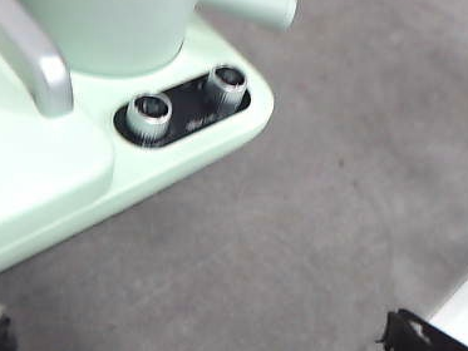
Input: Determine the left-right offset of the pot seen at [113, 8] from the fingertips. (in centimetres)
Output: left: 6.4 centimetres
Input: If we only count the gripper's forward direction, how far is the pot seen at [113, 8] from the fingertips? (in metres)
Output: 0.320 metres
